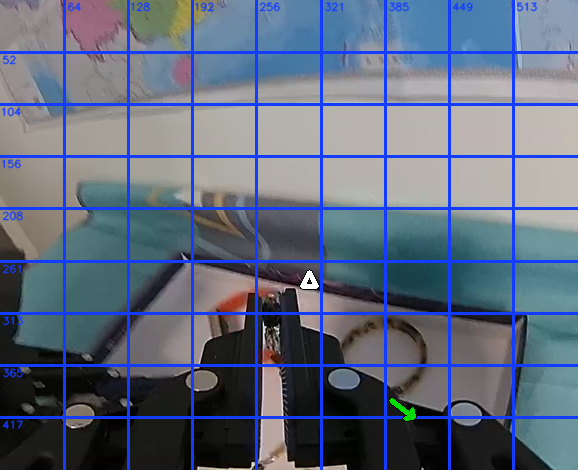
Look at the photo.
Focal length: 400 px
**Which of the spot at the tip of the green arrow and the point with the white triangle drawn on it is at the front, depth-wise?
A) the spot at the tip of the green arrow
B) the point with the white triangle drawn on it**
A

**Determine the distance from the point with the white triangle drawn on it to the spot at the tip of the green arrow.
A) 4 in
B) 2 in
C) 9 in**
C

